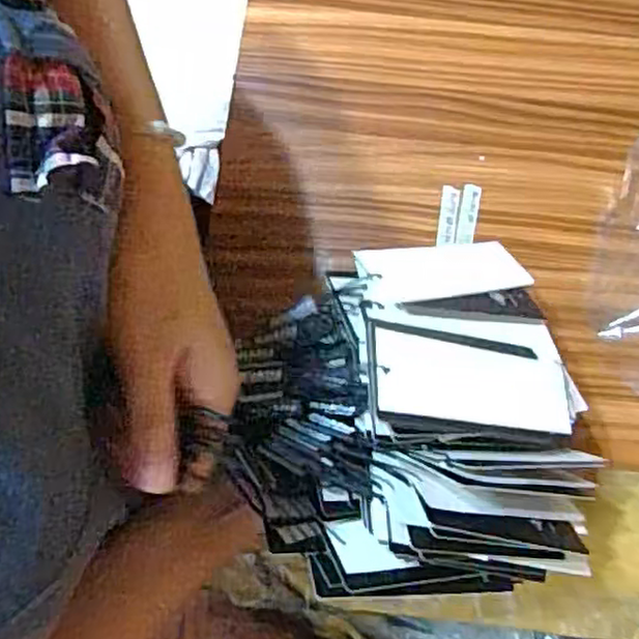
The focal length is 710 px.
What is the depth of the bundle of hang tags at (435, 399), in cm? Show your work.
Opposite edges: (224, 460), (600, 460)
Physical span ≈ 19.5 cm
Span in pixels = 600 - 224 = 376 px
Depth = focal length * physical span / span in pixels = 710 * 19.5 / 376 = 36.8 cm
